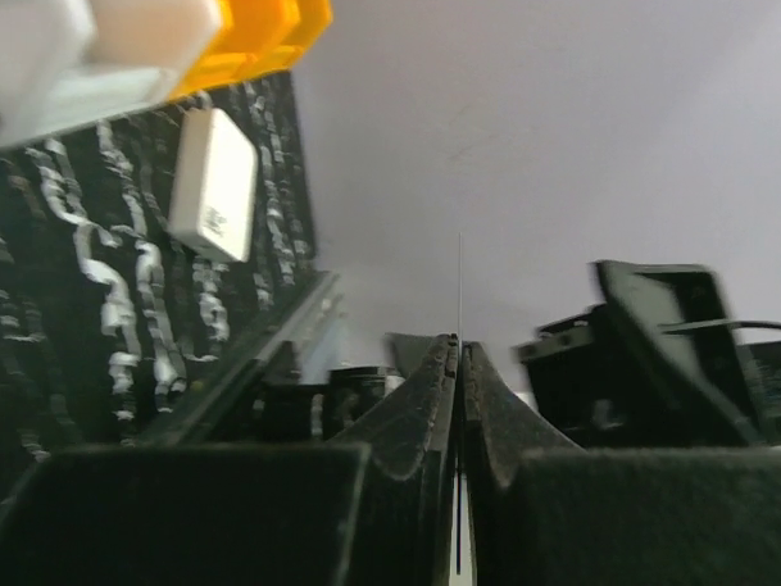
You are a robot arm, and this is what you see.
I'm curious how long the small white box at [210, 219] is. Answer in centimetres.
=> 11.1cm
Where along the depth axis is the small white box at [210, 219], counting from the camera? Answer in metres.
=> 0.396m
